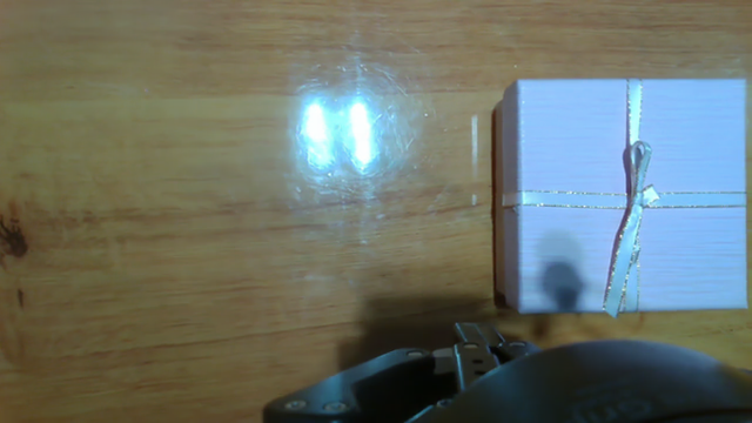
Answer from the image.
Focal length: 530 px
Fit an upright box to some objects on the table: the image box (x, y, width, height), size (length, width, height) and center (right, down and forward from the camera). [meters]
white gift box: [495, 80, 252, 235]; [0.152, 0.148, 0.082]; [0.161, -0.011, 0.376] m

